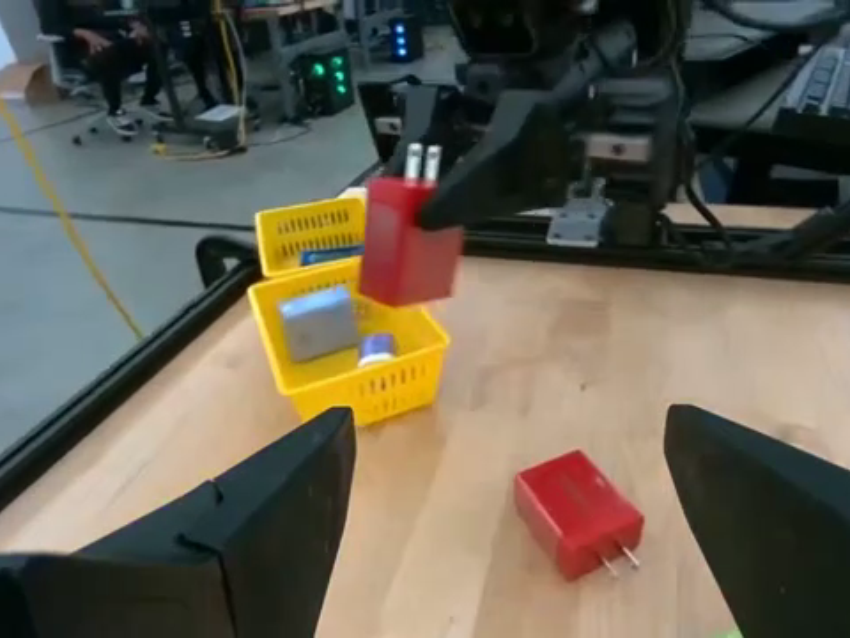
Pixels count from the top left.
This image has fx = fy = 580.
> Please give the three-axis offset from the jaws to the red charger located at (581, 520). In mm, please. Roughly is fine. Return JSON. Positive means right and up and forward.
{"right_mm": 54, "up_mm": -136, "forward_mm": 142}
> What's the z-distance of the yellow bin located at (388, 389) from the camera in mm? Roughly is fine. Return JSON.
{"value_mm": 381}
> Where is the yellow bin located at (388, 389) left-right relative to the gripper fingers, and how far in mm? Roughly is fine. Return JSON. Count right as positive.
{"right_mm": -55}
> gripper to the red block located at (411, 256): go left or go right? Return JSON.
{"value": "left"}
